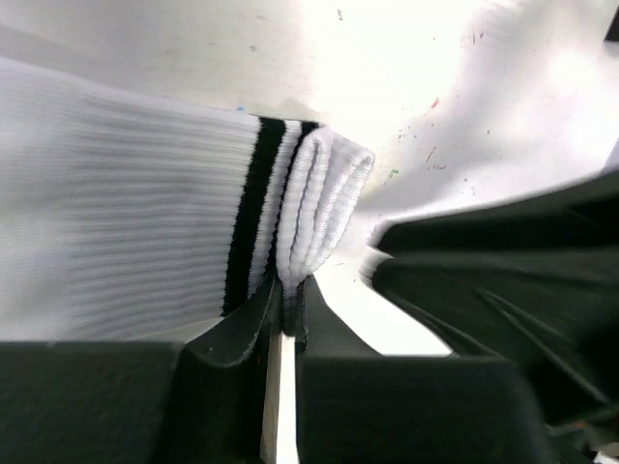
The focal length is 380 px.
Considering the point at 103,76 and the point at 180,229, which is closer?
the point at 103,76

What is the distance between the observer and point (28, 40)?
0.250 feet

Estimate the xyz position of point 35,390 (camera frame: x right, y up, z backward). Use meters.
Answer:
(-0.023, -0.013, -0.031)

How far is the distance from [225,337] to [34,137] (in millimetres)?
61

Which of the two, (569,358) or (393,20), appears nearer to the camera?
(569,358)

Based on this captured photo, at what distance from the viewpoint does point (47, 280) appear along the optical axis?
9.8cm

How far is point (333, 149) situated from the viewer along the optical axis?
128 mm

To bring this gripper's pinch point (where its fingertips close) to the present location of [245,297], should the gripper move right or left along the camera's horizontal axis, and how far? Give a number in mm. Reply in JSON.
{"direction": "left", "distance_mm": 18}

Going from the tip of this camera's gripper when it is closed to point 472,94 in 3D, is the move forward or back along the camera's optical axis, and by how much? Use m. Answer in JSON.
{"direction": "forward", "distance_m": 0.052}

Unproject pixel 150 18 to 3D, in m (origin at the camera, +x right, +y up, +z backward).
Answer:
(-0.037, 0.051, -0.089)

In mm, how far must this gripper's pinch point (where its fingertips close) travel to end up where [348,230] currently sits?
44

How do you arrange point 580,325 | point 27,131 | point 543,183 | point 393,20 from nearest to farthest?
point 27,131
point 580,325
point 393,20
point 543,183

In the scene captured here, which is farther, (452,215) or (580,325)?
(452,215)

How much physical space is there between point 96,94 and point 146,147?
0.057ft

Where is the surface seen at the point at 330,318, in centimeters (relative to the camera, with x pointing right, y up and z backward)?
(0.6, -2.1, -9.6)

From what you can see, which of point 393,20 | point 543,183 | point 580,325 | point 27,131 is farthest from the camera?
point 543,183

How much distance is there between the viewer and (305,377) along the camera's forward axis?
3.3cm

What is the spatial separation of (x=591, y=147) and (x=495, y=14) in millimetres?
338

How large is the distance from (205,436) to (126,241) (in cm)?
7.9

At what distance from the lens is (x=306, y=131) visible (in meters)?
0.13

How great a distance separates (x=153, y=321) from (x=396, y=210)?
13.1 cm

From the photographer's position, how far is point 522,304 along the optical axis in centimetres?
11.7

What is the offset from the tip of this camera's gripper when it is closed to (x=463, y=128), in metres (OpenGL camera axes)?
(0.093, 0.077, -0.062)

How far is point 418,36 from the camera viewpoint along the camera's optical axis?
15.4cm

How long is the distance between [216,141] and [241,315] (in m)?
0.05

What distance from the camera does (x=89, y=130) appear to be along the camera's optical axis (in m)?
0.09

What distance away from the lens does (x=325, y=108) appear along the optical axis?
137mm
